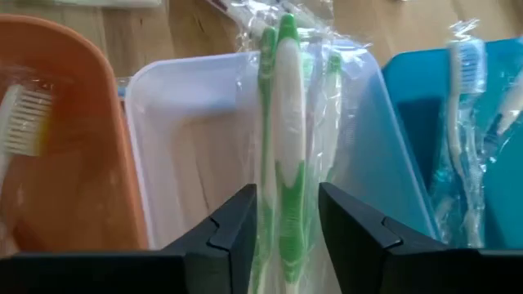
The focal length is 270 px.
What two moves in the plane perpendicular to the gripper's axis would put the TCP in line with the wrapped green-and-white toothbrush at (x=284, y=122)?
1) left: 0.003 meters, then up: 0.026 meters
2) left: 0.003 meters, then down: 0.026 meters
1)
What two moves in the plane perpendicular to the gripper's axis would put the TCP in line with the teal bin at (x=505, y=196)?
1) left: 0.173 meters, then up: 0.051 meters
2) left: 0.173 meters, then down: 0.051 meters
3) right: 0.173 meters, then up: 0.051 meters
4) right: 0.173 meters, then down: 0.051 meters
4)
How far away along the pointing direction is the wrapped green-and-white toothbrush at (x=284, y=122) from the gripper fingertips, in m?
0.012 meters.
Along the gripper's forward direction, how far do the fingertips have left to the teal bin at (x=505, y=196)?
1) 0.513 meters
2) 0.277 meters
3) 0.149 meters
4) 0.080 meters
4)
